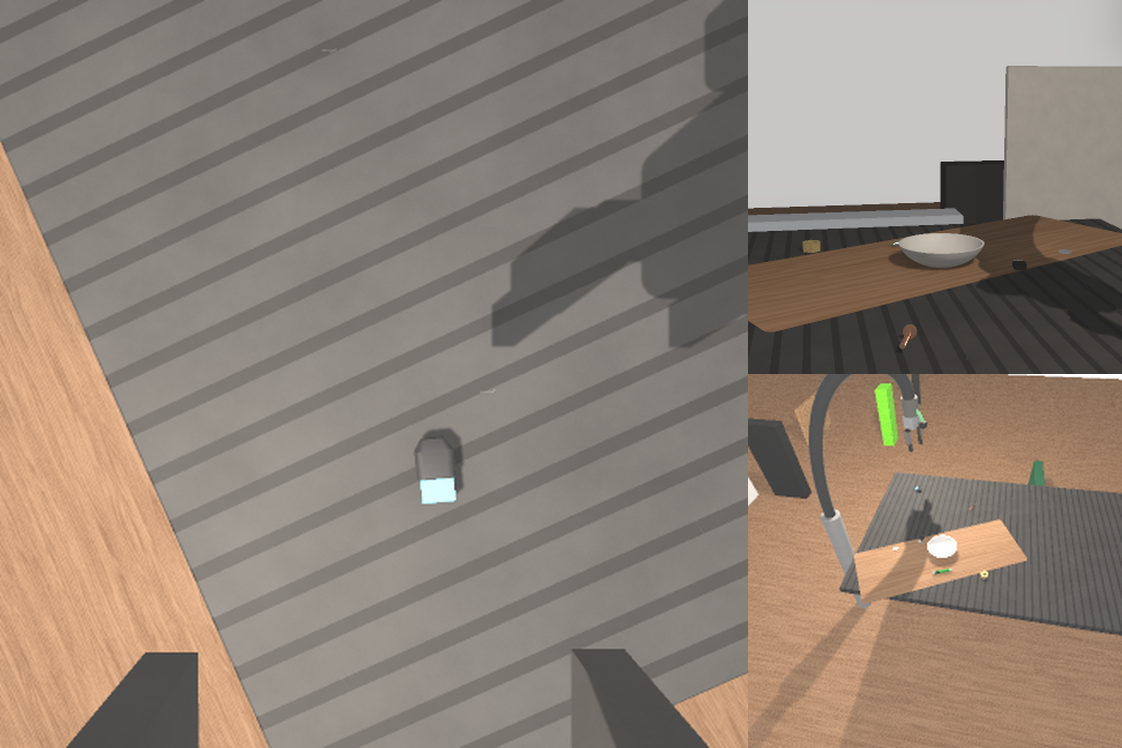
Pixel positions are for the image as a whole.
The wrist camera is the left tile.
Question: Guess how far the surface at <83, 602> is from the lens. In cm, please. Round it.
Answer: 110 centimeters.

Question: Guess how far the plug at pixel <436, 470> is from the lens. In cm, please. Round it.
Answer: 31 centimeters.

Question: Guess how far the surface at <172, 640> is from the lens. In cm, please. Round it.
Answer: 109 centimeters.

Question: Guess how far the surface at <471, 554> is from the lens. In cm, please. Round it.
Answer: 32 centimeters.

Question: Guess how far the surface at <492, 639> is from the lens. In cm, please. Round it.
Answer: 32 centimeters.

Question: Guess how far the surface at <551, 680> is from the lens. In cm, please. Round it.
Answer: 32 centimeters.

